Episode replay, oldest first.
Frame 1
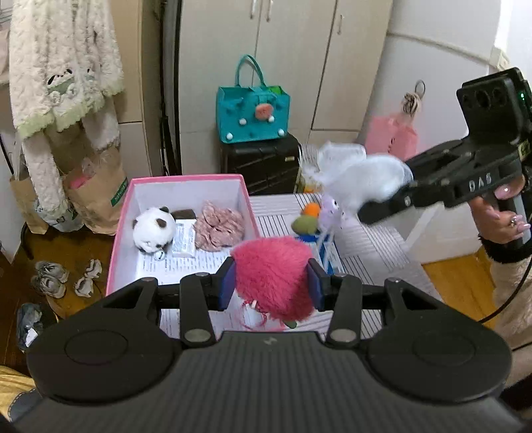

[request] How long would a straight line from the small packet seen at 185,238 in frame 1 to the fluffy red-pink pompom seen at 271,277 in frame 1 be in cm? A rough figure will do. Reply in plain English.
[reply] I'd say 31 cm.
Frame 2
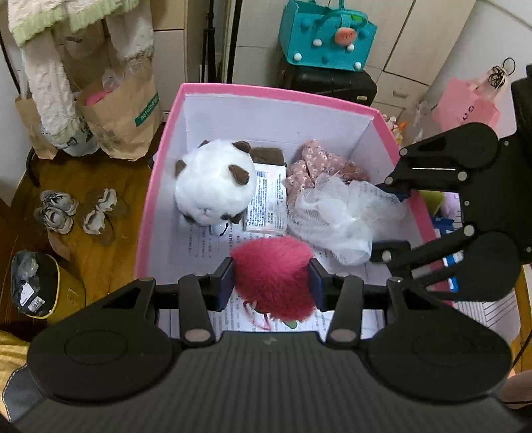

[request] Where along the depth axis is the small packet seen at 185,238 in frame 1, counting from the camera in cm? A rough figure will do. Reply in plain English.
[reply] Close to 41 cm.
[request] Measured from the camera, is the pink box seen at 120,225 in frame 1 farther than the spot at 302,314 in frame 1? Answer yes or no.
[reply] Yes
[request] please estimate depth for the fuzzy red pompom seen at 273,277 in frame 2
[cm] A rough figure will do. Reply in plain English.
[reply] 14 cm or so.
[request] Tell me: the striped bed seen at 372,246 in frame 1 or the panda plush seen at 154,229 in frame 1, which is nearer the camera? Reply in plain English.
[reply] That would be the panda plush.
